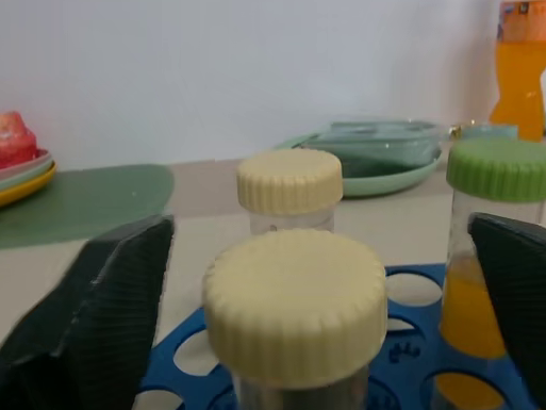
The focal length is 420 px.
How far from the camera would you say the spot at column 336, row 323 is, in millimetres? 67mm
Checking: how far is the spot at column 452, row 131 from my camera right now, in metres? 0.428m
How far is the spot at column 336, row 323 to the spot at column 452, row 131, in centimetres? 41.2cm
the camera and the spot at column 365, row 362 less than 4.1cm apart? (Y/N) N
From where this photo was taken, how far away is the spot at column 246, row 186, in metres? 0.132m
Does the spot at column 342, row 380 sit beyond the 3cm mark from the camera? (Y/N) Y
